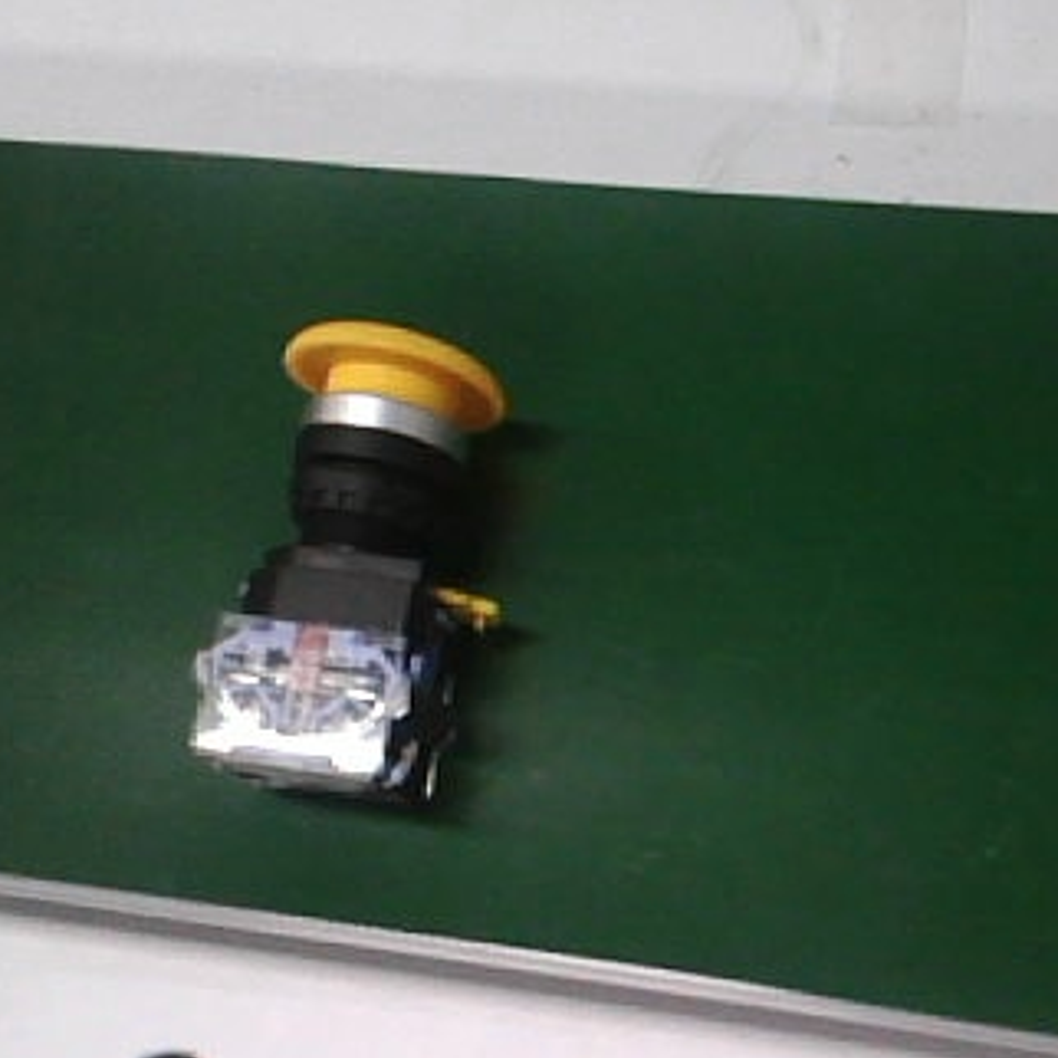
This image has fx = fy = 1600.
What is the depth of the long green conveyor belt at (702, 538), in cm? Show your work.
Physical span ≈ 14.1 cm
Edge pixels: (674, 963), (725, 199)
Apparent span = √((725 − 674)² + (963 − 199)²) = 766 px
Depth = focal length × physical span / apparent span = 1600 × 14.1 / 766 = 29.5 cm
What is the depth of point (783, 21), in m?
0.388
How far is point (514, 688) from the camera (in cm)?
28.1
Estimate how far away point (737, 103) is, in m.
0.384
